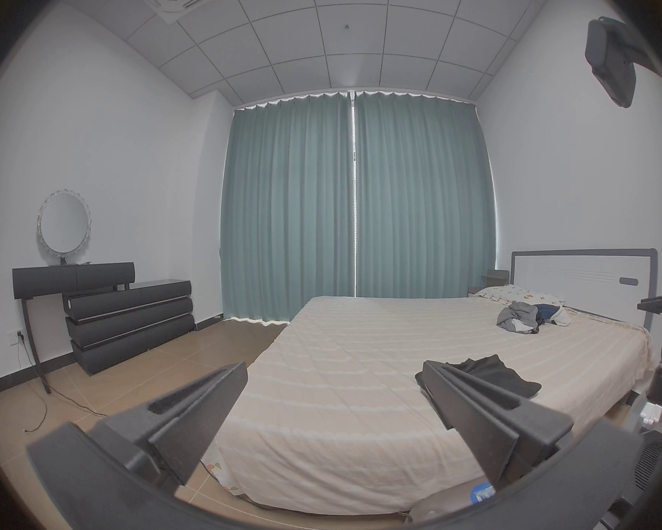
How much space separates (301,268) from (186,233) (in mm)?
1333

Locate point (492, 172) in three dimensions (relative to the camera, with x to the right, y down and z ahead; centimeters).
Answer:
(192.5, -112.4, 173.5)

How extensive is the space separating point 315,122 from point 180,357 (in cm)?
278.0

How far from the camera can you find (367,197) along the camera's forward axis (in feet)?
6.485

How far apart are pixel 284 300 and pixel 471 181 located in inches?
102.03

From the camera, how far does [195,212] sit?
70.01 inches

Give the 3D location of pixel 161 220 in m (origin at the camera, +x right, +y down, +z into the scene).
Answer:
(-1.883, -0.507, 1.678)

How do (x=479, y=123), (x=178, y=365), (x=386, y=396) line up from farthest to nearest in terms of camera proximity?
(x=479, y=123), (x=178, y=365), (x=386, y=396)

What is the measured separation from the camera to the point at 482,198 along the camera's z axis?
1812 mm

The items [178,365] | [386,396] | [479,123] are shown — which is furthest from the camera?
[479,123]

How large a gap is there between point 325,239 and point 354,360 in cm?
159.1

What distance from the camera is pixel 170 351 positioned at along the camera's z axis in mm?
1233

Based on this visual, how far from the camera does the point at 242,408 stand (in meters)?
0.340

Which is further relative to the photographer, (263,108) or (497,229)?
(263,108)

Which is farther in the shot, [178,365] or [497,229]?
[497,229]

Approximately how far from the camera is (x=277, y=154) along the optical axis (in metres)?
2.095

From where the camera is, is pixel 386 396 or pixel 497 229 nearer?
pixel 386 396

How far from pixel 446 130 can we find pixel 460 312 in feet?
7.078

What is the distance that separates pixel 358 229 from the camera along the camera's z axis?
78.81 inches

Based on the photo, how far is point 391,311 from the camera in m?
1.217

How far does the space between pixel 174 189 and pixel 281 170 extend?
1284 mm

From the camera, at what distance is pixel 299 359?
0.573 metres

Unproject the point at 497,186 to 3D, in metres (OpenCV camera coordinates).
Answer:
(1.915, -0.921, 1.681)
